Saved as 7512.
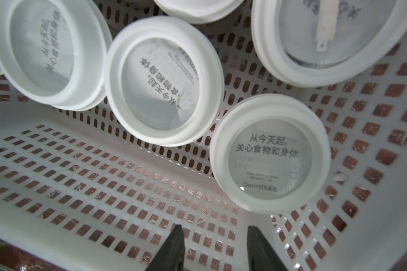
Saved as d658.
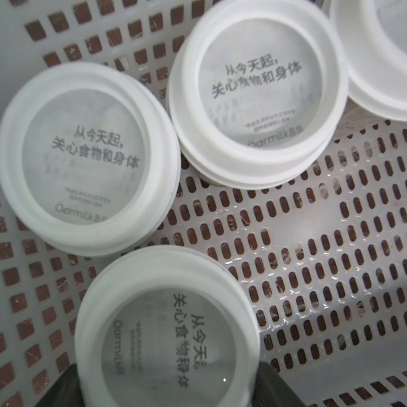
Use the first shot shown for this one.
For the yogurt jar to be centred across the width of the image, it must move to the left.
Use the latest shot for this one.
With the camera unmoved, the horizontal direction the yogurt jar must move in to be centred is right.
